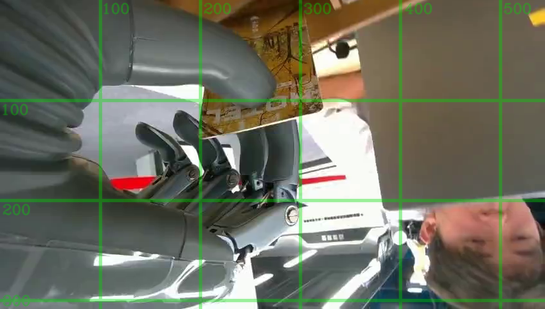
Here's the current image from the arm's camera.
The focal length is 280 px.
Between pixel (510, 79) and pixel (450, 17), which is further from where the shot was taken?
Pixel (450, 17)
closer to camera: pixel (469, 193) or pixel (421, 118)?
Pixel (469, 193)
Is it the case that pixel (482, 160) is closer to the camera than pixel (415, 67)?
Yes
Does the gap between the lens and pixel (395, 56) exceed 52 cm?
No
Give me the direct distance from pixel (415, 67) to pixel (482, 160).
Roughly 11.9 cm
